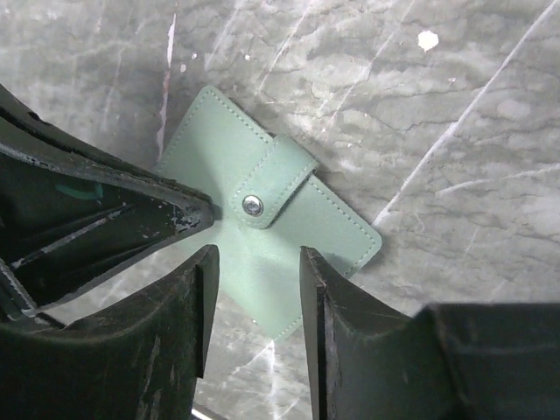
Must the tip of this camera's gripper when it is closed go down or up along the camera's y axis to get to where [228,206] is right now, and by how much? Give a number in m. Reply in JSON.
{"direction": "up", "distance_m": 0.020}

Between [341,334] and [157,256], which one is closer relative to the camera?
[341,334]

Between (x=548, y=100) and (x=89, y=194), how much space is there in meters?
0.172

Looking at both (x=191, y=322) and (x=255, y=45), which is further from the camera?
(x=255, y=45)

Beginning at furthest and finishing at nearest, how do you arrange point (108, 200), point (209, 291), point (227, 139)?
point (227, 139) > point (108, 200) > point (209, 291)

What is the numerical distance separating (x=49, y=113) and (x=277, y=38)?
15.8 cm

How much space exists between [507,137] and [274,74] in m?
0.096

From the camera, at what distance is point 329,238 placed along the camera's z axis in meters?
0.165

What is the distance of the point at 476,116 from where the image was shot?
0.464ft

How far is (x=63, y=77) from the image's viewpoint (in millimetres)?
219

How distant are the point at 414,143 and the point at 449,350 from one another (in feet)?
0.430

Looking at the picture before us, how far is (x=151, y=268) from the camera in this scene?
226mm

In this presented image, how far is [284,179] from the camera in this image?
0.162 m

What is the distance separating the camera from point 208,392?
0.759ft

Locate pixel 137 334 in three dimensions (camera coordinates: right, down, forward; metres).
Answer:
(-0.025, 0.022, 0.065)

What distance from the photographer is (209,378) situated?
0.229 metres

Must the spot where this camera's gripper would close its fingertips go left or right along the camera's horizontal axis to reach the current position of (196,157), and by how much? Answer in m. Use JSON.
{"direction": "left", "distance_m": 0.032}

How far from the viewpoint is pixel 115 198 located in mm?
153

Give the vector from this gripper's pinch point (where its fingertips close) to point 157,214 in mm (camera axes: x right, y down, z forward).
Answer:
(-45, -16, 14)

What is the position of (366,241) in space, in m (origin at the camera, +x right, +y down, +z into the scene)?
(0.036, 0.013, 0.160)

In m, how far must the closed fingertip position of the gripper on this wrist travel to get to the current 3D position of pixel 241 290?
0.047

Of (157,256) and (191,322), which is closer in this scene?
(191,322)

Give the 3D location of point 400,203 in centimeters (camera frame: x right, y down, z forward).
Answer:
(5.0, -0.3, 16.0)

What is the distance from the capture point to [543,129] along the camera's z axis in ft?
0.439

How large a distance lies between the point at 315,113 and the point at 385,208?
2.00 inches

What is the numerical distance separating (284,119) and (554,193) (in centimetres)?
10.8

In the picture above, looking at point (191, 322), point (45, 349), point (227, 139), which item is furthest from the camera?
point (227, 139)
